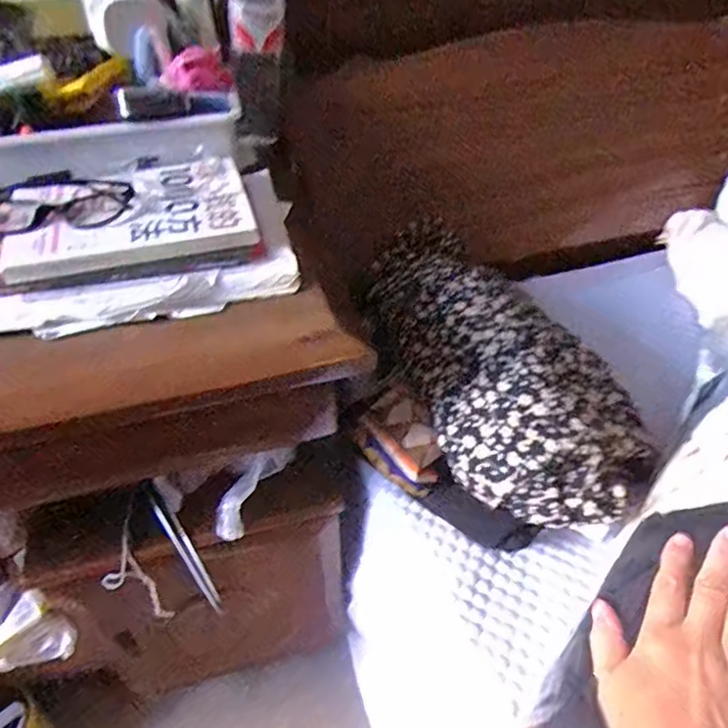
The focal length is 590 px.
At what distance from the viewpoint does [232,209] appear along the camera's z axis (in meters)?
0.532

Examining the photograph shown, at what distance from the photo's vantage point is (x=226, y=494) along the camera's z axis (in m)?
0.559

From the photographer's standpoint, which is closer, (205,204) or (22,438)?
(22,438)

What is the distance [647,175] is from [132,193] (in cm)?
83.1

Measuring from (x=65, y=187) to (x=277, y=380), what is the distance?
27.8 centimetres

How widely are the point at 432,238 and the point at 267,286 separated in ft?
1.133

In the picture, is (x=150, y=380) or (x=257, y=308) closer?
(x=150, y=380)

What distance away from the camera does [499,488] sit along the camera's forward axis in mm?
496

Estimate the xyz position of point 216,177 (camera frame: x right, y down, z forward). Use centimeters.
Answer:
(-14.2, -18.0, 56.9)

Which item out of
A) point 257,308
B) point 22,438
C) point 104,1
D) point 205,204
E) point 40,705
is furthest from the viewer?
point 40,705

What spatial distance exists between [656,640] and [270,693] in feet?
2.226

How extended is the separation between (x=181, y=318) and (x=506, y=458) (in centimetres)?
29.0

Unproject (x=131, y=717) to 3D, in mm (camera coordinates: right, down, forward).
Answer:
(-332, 506, 843)

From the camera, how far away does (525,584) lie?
528 millimetres

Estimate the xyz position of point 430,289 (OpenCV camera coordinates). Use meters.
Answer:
(0.071, -0.081, 0.636)

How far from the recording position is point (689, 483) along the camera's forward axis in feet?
1.546

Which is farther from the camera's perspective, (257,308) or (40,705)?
(40,705)

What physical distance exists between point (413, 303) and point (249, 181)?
213 mm

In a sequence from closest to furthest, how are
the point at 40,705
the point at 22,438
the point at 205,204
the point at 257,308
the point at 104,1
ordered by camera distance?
the point at 22,438 < the point at 257,308 < the point at 205,204 < the point at 104,1 < the point at 40,705

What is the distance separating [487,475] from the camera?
19.81 inches

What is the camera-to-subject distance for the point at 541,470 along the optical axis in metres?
0.471

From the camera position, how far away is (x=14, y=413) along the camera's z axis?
1.353 ft

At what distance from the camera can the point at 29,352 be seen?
1.474ft
